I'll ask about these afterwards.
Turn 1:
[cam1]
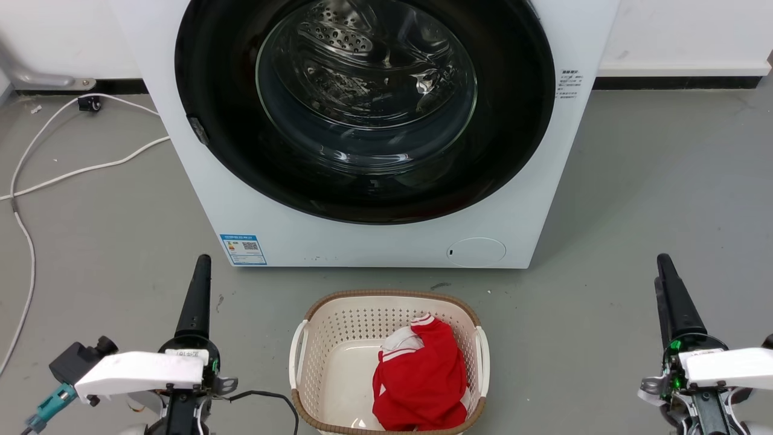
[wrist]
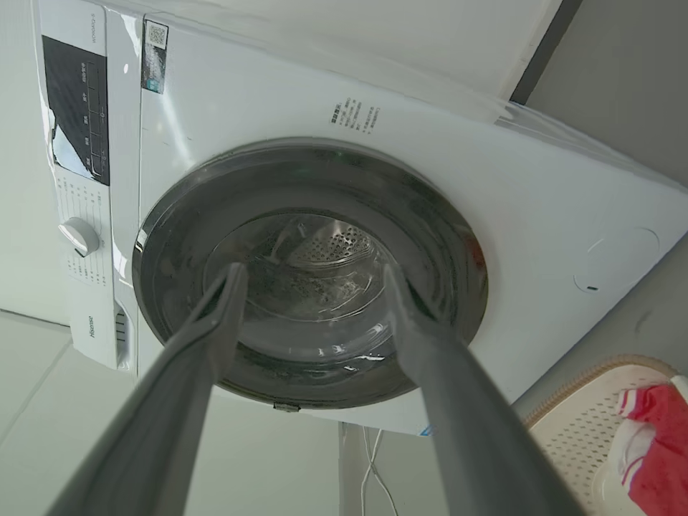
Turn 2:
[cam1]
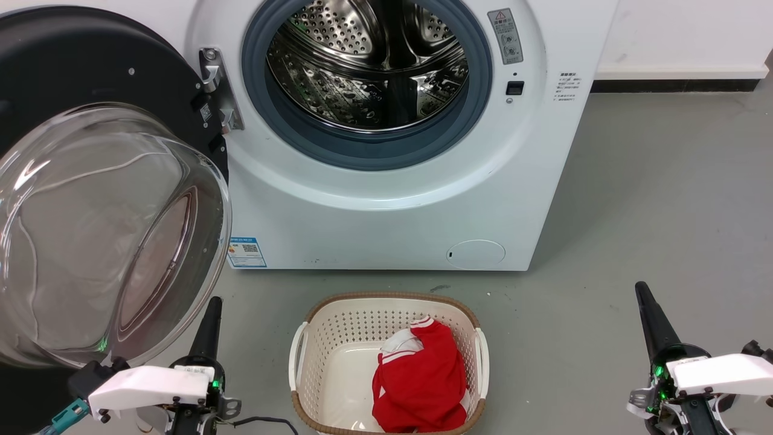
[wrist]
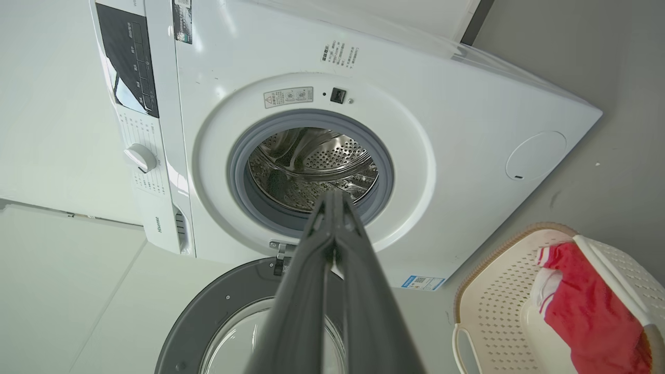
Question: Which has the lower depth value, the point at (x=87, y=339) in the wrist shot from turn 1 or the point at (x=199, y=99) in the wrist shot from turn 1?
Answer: The point at (x=199, y=99) in the wrist shot from turn 1

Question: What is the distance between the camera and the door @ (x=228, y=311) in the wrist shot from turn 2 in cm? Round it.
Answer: 55 cm

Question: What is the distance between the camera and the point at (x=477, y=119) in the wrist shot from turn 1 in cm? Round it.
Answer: 39 cm

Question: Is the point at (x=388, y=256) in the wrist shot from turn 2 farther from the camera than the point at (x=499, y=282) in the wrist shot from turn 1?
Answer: Yes

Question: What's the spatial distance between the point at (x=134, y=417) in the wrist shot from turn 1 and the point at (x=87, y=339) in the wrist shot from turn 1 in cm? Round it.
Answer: 69 cm

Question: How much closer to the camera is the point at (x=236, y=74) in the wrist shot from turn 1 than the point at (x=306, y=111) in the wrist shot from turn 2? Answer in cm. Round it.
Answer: 9 cm

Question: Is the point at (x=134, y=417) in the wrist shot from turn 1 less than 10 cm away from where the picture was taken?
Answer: Yes

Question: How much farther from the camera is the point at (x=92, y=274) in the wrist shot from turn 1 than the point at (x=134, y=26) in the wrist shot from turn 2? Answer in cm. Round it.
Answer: 16 cm

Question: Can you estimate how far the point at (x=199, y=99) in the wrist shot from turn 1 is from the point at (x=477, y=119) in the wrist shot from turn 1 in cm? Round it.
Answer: 30 cm

